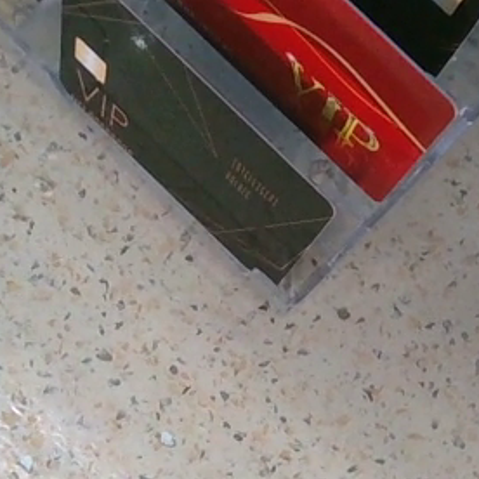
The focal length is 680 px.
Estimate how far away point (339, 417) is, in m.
0.197
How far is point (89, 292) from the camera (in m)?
0.198
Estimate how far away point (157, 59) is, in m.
0.155
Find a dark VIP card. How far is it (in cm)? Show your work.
Location: (118, 72)
Edges: (63, 18), (304, 250)
Size in the image = √((304 - 63)² + (250 - 18)²) = 335 px
Actual size ≈ 8.4 cm
Depth = focal length × actual size / size in the image = 680 × 8.4 / 335 = 17.1 cm
